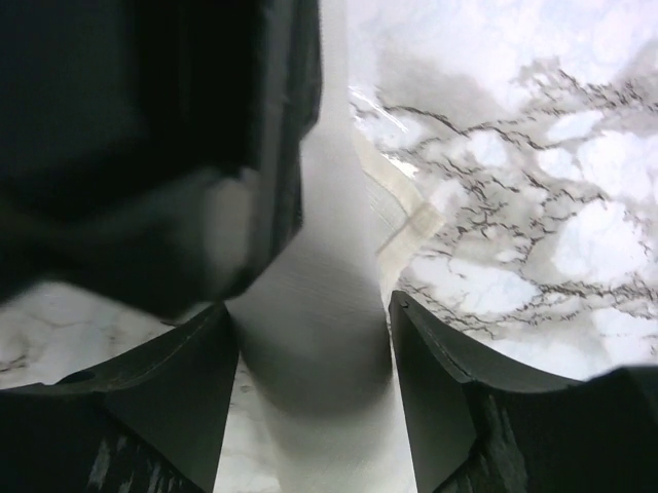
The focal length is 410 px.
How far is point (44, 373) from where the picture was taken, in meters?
That's 0.141 m.
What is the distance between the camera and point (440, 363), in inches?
Estimated at 3.2 in.
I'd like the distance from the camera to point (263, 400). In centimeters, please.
I'd say 15.0 cm.
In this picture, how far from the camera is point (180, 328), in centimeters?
Point (180, 328) sits about 10.8 cm away.
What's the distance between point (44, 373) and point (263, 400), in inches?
About 3.0 in.
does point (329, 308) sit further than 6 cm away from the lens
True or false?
true
